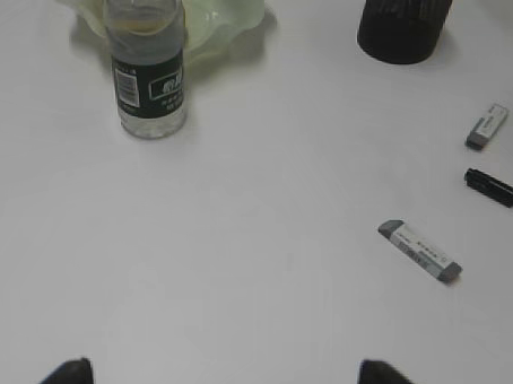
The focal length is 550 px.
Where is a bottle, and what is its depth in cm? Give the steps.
Pixel: (146, 28)
Edges: (111, 69), (181, 68)
Span in the image = √((181 - 111)² + (69 - 68)²) = 70 px
Physical span ≈ 5.5 cm
Depth = focal length × physical span / span in the image = 550 × 5.5 / 70 = 43.2 cm
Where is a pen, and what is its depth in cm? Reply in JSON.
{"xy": [479, 181], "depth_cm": 45.1}
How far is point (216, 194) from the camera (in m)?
0.449
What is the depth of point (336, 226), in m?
0.431
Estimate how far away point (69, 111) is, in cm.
50.6
